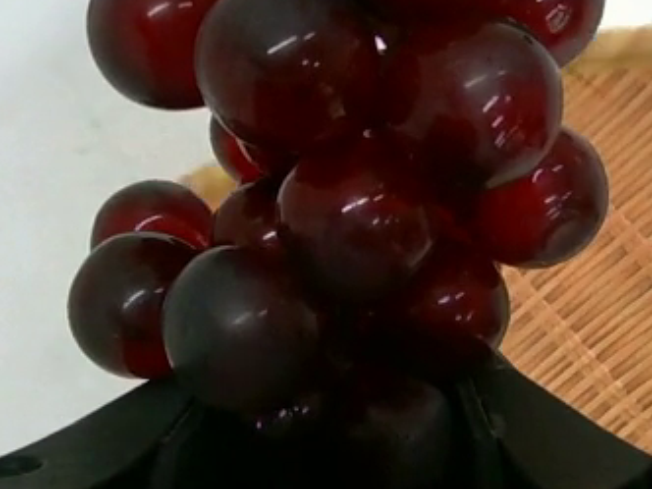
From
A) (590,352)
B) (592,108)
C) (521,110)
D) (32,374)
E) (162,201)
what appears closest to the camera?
(521,110)

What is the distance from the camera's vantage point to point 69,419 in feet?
1.03

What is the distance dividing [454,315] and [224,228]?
35mm

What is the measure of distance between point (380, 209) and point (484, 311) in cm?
2.3

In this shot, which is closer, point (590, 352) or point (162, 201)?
point (162, 201)

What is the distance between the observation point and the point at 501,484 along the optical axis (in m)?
0.07

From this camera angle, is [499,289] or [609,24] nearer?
[499,289]

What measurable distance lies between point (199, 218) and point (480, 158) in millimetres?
54

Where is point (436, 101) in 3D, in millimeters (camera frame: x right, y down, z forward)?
(14, -18, 94)

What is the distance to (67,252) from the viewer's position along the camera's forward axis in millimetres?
310

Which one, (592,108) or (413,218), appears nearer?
(413,218)

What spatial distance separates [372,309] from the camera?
10.4 centimetres

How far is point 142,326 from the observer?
11.1 centimetres

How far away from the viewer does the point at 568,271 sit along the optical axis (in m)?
0.25

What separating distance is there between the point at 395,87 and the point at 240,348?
38 mm

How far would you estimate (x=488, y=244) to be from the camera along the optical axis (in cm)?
10.7

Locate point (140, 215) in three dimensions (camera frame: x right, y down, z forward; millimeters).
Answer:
(-31, -5, 130)

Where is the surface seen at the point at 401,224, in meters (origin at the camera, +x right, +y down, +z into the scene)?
(0.009, -0.002, 0.094)

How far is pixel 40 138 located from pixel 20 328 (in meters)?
0.08

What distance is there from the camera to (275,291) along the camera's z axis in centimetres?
9.5

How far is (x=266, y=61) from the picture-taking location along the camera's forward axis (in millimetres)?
91

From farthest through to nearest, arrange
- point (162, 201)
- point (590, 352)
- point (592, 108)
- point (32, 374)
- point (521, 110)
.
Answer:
point (32, 374) → point (590, 352) → point (592, 108) → point (162, 201) → point (521, 110)
